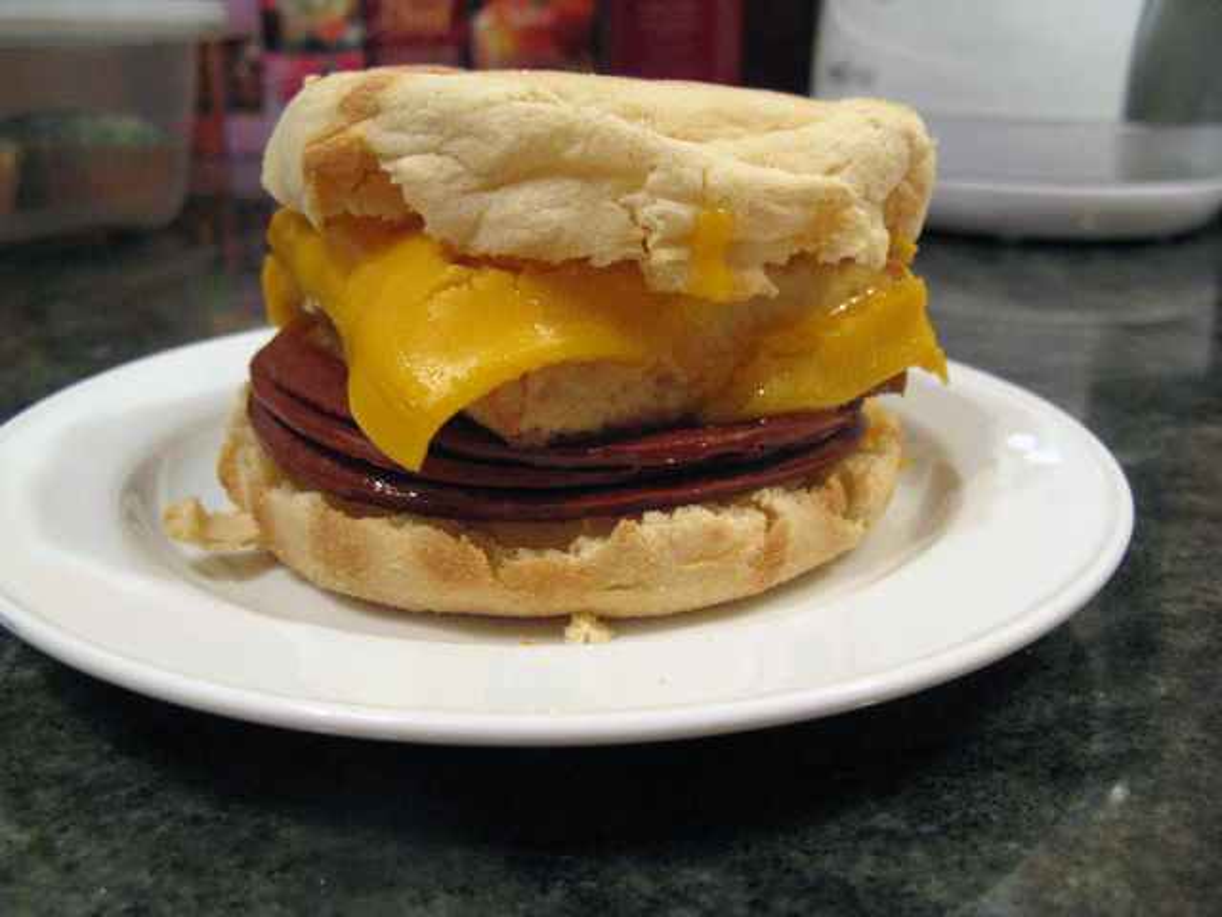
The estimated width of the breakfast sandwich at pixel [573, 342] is 0.10 m.
